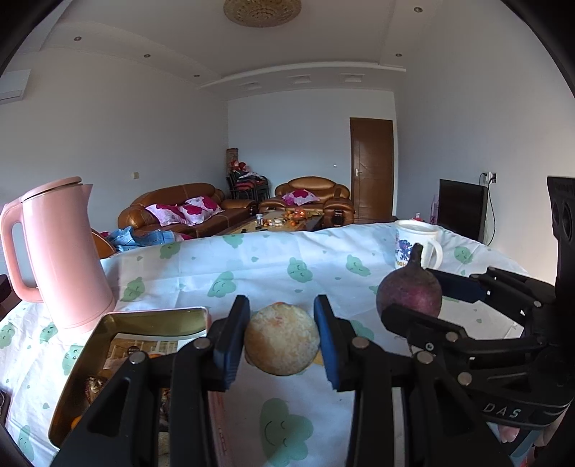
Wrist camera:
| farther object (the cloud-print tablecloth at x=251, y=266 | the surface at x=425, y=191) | surface at x=425, y=191 |
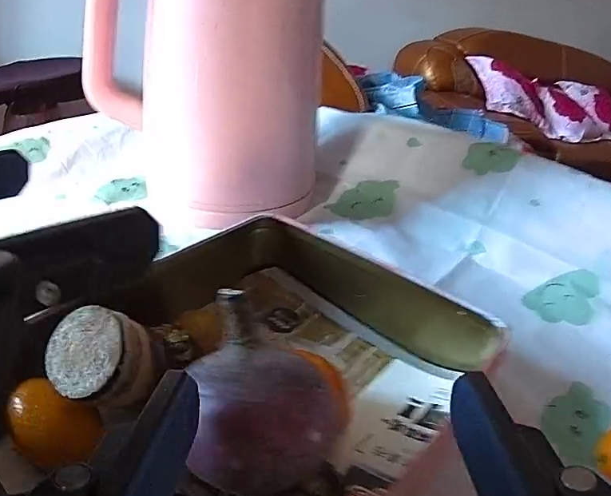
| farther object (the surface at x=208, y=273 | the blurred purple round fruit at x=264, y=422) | surface at x=208, y=273 |
